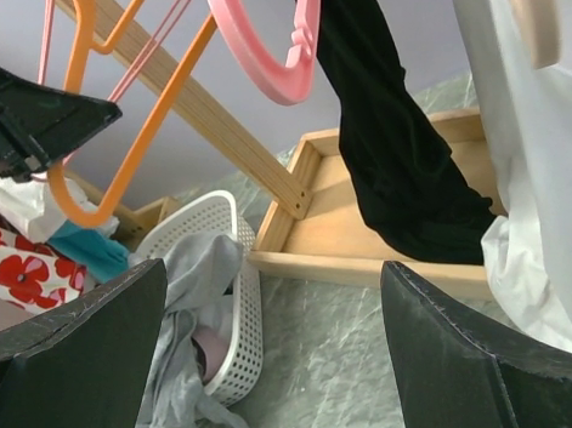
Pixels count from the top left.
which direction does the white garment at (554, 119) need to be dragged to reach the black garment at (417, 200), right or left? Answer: left
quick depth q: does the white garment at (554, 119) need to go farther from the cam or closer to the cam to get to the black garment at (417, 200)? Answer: farther
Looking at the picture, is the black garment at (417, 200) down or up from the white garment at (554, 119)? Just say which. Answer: down
